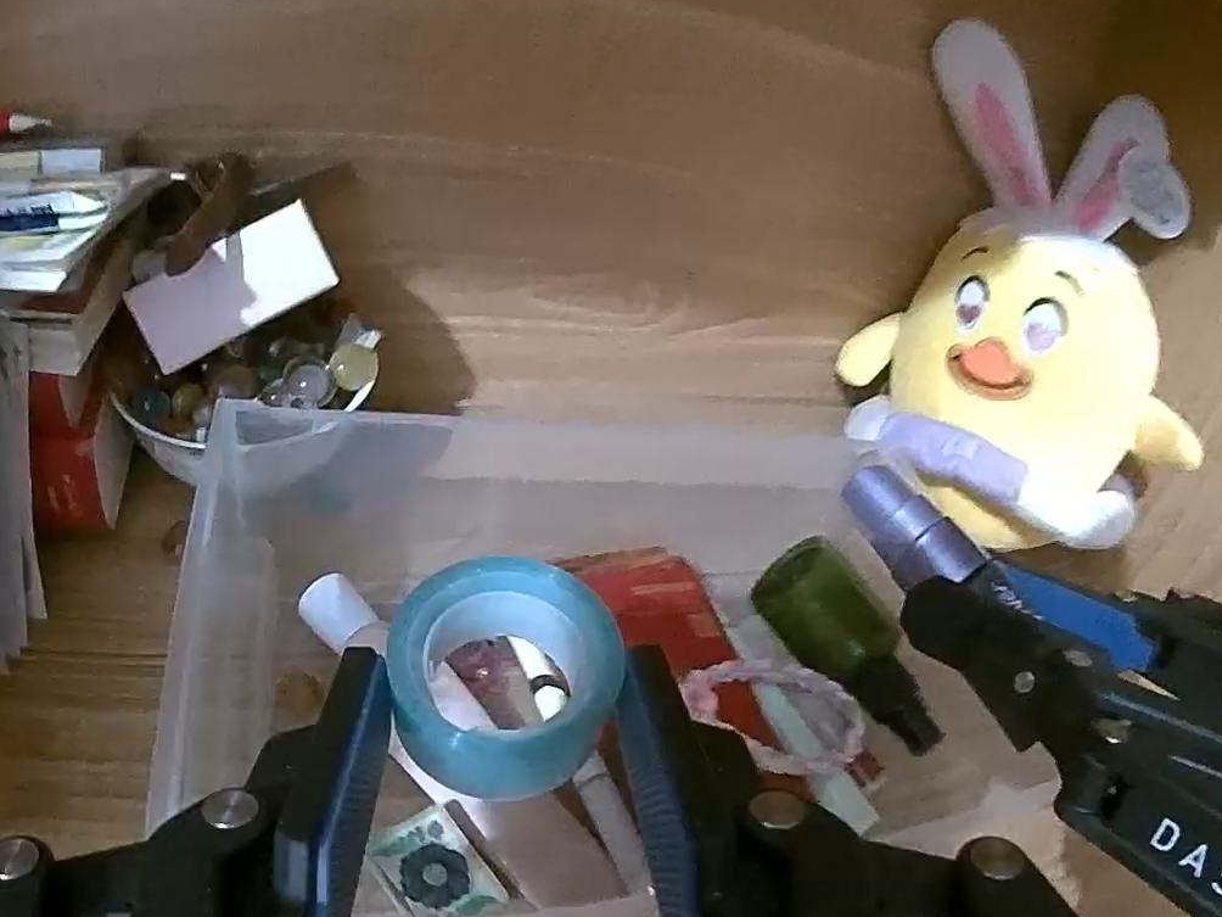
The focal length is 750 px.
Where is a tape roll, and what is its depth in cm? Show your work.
Location: (503, 596)
Edge pixels: (505, 557), (505, 799)
Span in pixels = 799 - 557 = 242 px
Real span ≈ 4.2 cm
Depth = focal length · real span / span in pixels = 750 · 4.2 / 242 = 13.0 cm
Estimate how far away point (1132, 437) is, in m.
0.279
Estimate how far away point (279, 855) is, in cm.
7.4
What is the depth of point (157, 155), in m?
0.270
